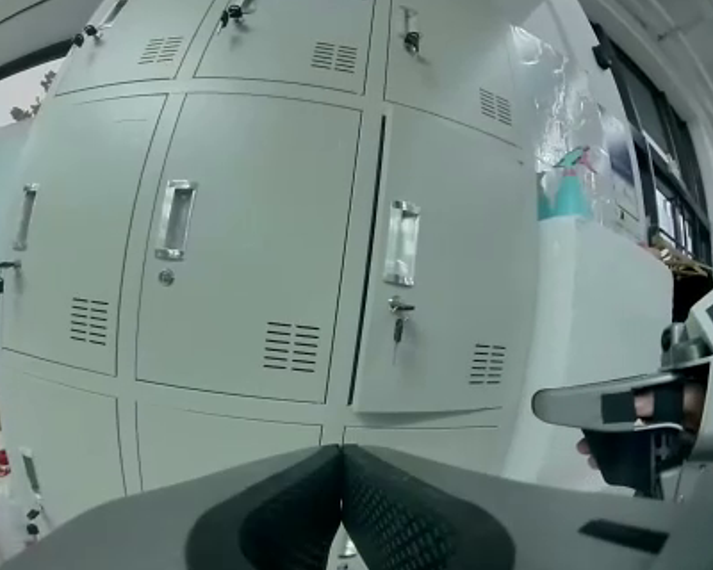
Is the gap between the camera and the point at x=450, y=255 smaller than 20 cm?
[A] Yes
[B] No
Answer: [B]
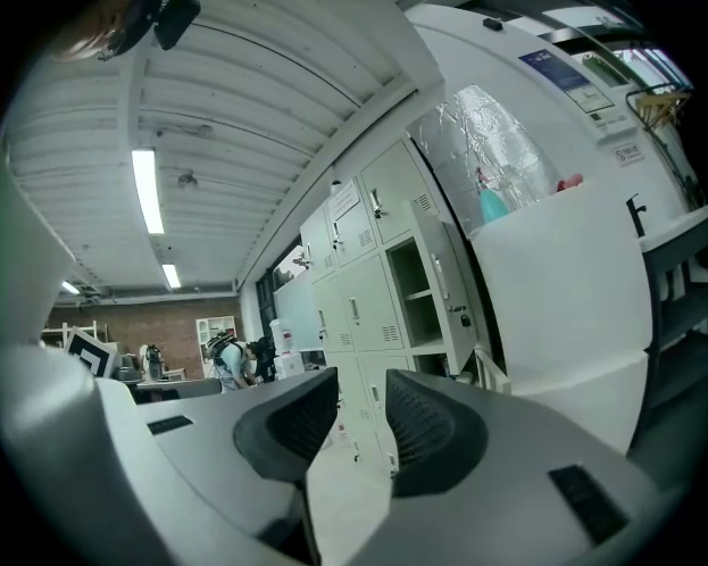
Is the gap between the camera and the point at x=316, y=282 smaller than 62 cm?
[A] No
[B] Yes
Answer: [A]
